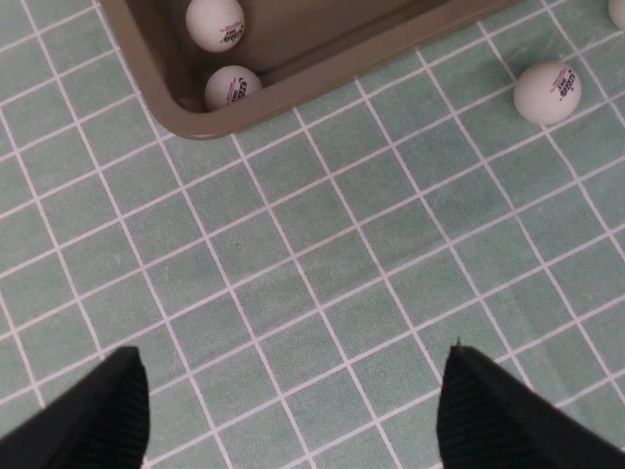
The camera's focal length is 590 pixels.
The surface at (508, 440) lies at a distance from the surface at (584, 368) of about thirty-three centimetres.
The surface at (546, 225) lies at a distance from the surface at (64, 374) of about thirty-four centimetres.
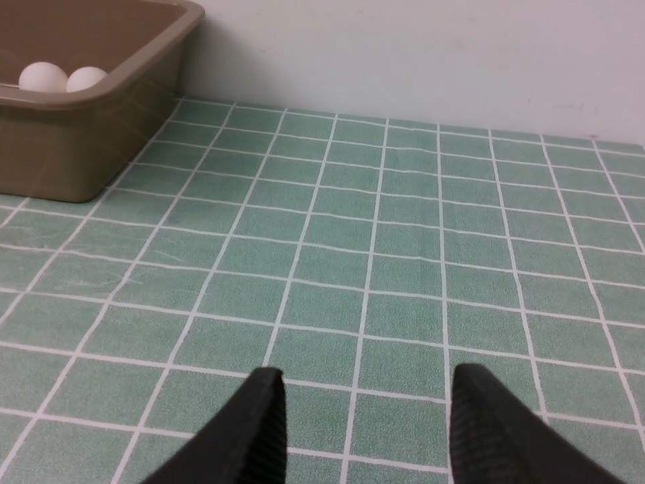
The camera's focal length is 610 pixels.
The surface at (170, 232) lies at a distance from the surface at (590, 93) of about thirty-nine centimetres.
The surface at (446, 30) lies at a distance from the surface at (301, 192) of about twenty centimetres.
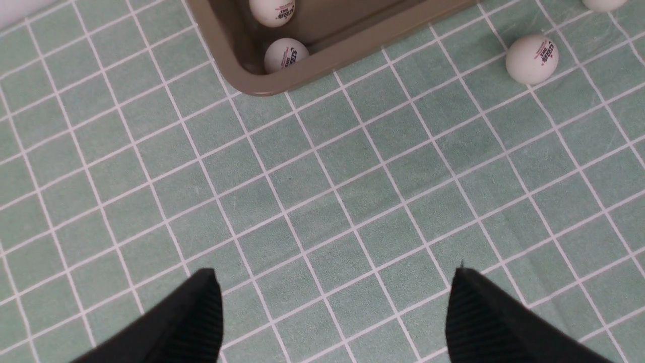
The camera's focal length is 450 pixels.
The surface at (185, 329) lies at a distance from the surface at (366, 38) of about twenty-seven centimetres.
The surface at (320, 73) lies at a distance from the surface at (612, 73) of about twenty-six centimetres.
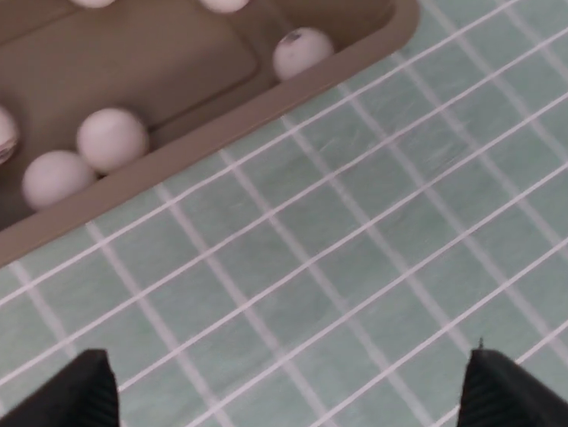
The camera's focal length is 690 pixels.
The surface at (203, 262) lies at a distance from the surface at (527, 345) of about twenty centimetres.
The surface at (363, 149) lies at a distance from the surface at (216, 187) of about ten centimetres.
